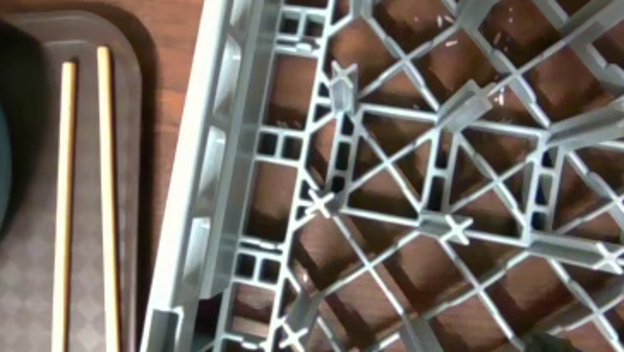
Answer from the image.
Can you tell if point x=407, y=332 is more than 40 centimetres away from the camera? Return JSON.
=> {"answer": false}
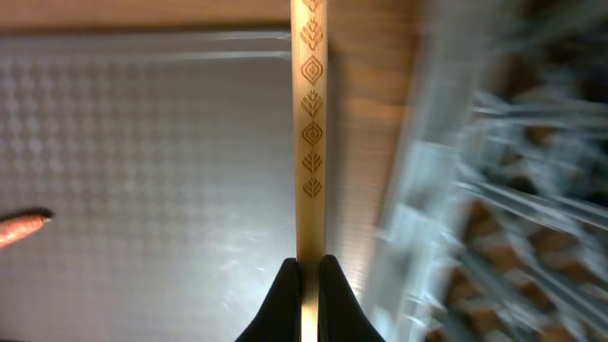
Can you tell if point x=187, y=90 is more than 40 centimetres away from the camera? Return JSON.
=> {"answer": false}
